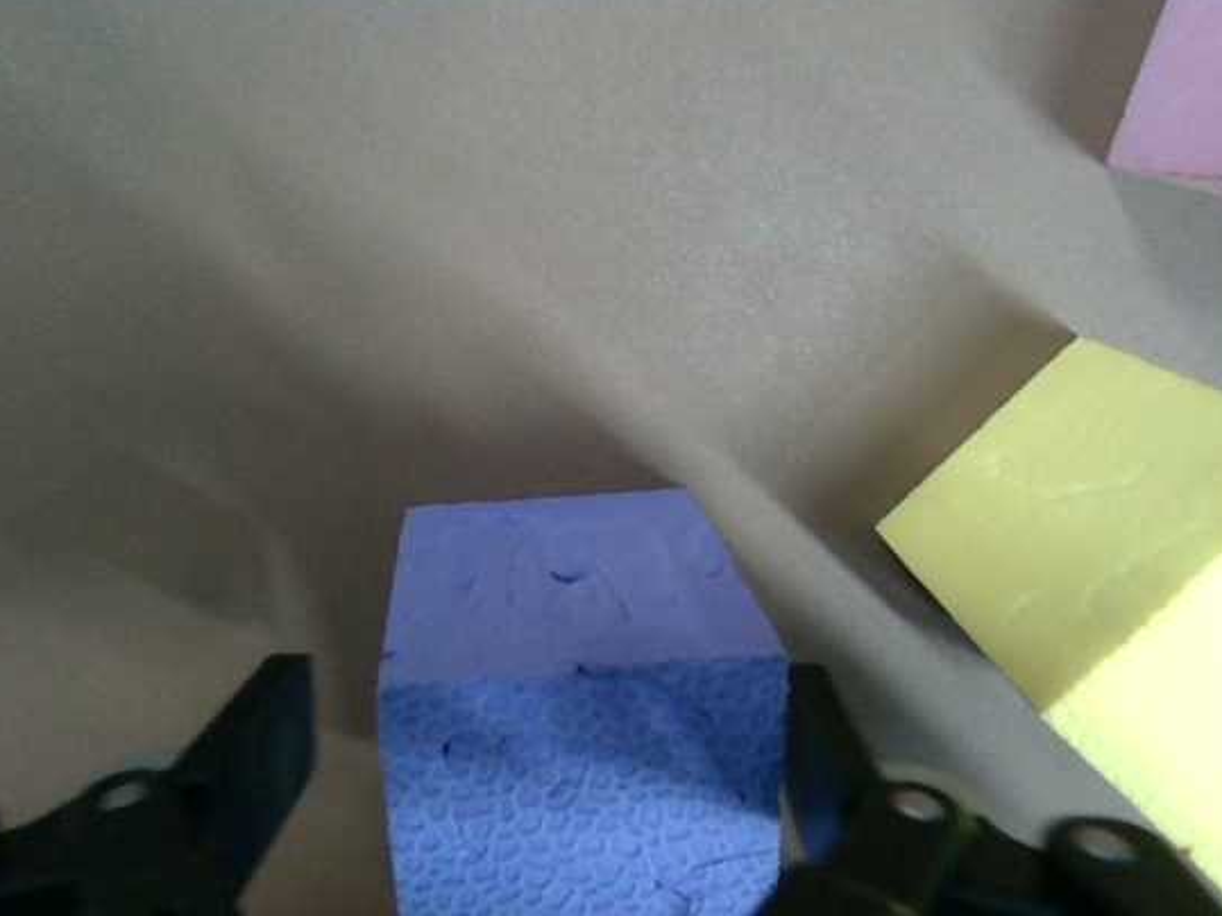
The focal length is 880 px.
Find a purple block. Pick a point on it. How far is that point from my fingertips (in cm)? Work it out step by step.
Where the fingertips would meet: at (548, 713), depth: about 16.4 cm
Purple block: at (583, 672), depth: about 12.0 cm
Ahead = object depth - fingertip depth = 12.0 - 16.4 = -4.4 cm
Right of the fingertips: about 0.8 cm
Down from the fingertips: about -2.2 cm
Straight-line distance = sqrt(ahead^2 + right^2 + down^2) = sqrt((-4.4)^2 + 0.8^2 + (-2.2)^2) = 5.0 cm
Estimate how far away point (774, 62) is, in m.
0.160
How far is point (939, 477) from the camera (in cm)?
18.5
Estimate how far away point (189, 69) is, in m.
0.149
